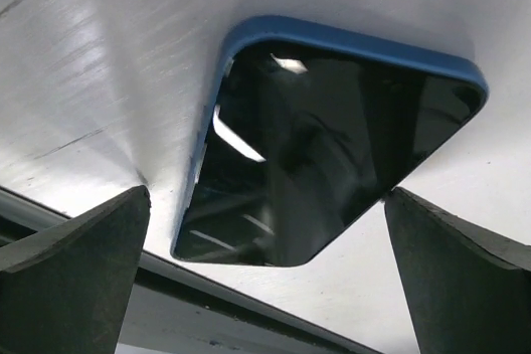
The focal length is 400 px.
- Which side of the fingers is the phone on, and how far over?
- Right 16 mm
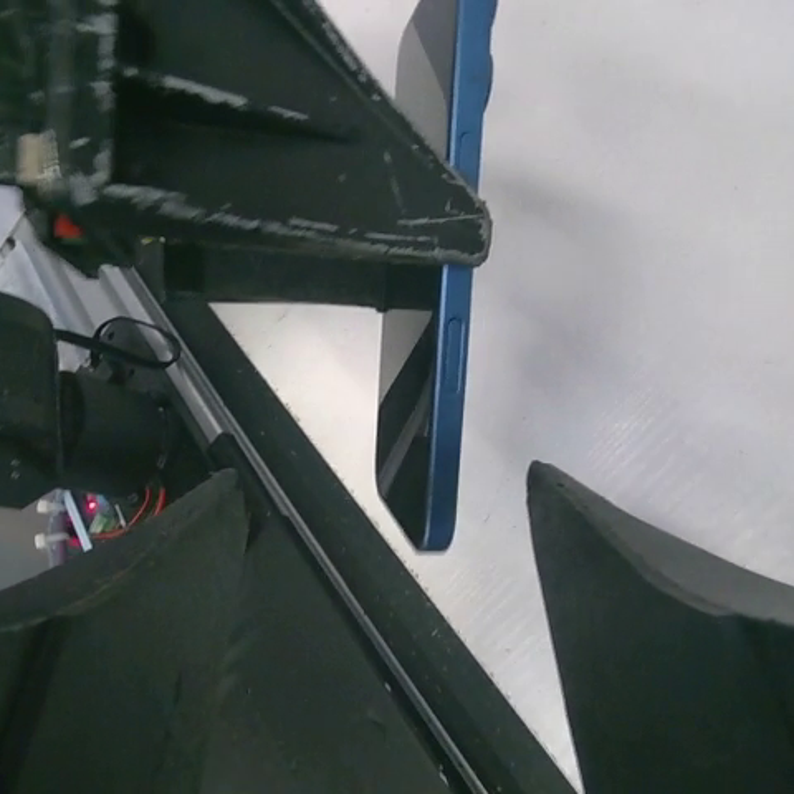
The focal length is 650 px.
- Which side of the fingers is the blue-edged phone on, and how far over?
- Right 13 mm
